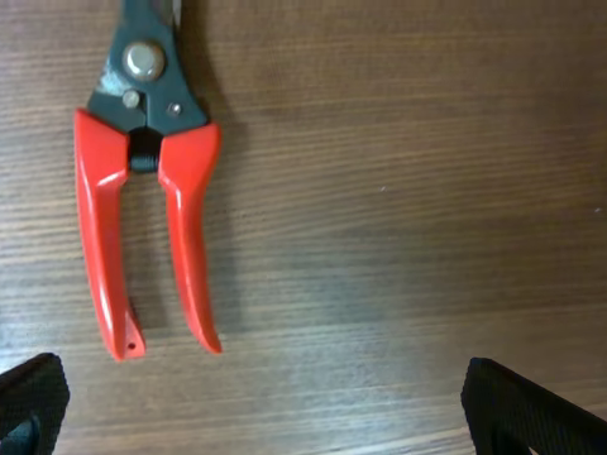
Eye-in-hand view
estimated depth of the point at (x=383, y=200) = 18.1 centimeters
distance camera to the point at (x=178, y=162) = 14.2 centimeters
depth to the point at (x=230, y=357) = 18.7 centimeters
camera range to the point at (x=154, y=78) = 13.4 centimeters
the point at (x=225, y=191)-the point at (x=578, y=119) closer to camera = The point at (x=225, y=191)
